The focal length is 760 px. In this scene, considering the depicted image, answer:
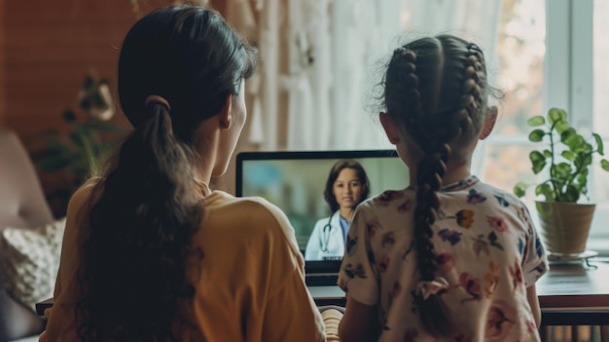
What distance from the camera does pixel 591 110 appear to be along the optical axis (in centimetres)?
226

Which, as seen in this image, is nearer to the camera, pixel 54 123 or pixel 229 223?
pixel 229 223

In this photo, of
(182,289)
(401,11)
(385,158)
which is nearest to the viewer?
(182,289)

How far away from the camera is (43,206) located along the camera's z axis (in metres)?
2.25

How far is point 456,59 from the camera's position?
108 cm

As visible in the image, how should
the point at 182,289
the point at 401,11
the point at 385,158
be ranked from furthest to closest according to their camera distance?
1. the point at 401,11
2. the point at 385,158
3. the point at 182,289

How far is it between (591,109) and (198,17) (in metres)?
1.58

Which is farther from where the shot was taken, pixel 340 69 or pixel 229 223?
pixel 340 69

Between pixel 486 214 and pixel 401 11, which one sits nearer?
pixel 486 214

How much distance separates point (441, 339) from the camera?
1.04m

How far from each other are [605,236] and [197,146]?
166 cm

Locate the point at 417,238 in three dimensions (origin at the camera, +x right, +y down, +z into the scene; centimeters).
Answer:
(16, 9, 104)

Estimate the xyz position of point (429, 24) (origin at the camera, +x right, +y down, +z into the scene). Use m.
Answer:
(0.36, -0.42, 2.18)

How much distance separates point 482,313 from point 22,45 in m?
2.02

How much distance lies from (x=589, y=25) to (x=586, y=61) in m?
0.11

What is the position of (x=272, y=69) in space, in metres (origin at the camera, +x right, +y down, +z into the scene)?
(-0.09, -0.30, 2.25)

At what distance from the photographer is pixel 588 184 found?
229 cm

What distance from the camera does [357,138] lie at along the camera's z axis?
2.25m

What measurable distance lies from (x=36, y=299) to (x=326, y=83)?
3.30ft

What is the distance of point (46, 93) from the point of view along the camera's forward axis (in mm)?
2535

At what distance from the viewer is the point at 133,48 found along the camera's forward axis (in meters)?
1.02

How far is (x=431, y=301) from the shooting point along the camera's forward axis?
1.03m

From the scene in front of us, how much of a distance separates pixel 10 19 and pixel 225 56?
5.87ft
